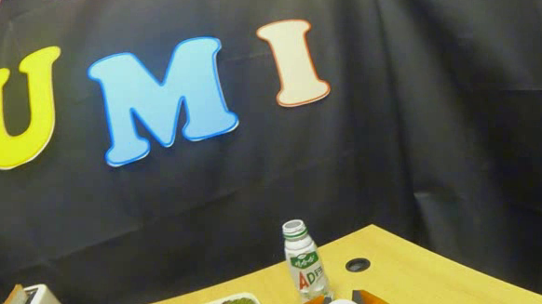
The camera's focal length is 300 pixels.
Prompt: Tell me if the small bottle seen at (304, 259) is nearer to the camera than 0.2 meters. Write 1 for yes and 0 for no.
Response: 0

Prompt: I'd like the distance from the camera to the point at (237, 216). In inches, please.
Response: 31.6 inches

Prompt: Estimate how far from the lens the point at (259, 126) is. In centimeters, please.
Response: 83.2 centimeters

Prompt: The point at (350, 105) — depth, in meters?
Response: 0.929 meters

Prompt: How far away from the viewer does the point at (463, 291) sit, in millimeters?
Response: 394 millimeters

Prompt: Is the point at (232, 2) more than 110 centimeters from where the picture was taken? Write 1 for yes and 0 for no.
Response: 0

